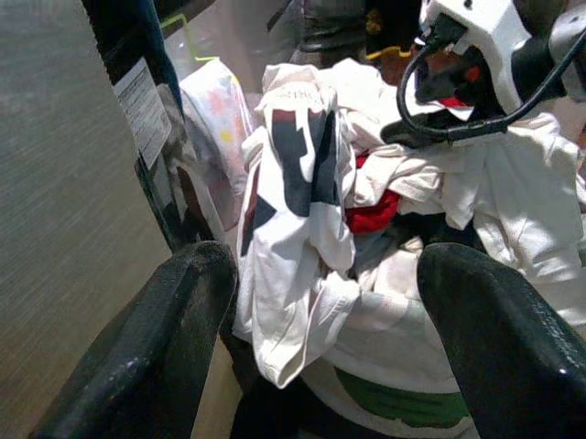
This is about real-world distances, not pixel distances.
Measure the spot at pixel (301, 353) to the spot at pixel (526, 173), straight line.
~265 mm.
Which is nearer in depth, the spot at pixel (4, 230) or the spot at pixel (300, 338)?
The spot at pixel (4, 230).
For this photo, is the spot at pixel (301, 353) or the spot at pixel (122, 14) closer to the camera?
The spot at pixel (122, 14).
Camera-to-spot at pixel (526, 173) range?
~339 mm.
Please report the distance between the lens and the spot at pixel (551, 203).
~337 mm.
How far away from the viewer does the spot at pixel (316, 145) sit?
~312 mm.
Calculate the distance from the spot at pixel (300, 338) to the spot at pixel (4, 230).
~243 mm.
